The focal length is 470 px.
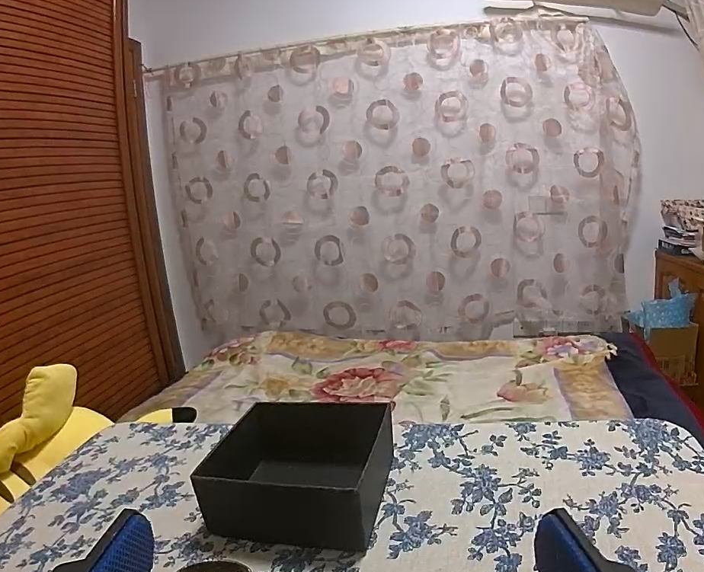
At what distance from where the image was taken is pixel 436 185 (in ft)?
7.00

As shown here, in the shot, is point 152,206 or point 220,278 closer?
point 152,206

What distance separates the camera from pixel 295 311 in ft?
7.72

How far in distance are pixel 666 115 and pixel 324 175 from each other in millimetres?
1728

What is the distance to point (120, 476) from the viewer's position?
1.344ft

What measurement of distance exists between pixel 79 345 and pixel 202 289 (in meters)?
1.36

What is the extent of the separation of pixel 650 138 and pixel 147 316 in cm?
229.7

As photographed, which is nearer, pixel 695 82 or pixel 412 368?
pixel 412 368

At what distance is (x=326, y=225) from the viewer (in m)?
2.25

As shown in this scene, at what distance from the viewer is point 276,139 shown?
2.21 m

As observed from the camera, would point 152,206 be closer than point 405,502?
No

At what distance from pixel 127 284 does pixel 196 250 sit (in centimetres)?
109.1

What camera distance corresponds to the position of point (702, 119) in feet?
5.81

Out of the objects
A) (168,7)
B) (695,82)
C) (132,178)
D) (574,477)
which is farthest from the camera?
(168,7)

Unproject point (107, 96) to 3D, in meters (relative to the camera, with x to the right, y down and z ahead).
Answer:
(-0.734, -0.625, 1.231)

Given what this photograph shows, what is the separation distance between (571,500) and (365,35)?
2.23m

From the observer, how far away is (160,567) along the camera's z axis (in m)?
0.28

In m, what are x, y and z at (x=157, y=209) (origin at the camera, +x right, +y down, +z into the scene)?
(-0.998, -0.431, 2.288)

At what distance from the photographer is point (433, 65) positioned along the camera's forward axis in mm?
2028

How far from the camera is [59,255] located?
40.87 inches

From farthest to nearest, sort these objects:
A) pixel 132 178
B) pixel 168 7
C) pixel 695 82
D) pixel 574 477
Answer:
pixel 168 7 → pixel 695 82 → pixel 132 178 → pixel 574 477

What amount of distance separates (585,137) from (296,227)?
56.96 inches

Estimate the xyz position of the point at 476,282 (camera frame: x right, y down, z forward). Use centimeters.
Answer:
(58.5, -3.0, 217.5)
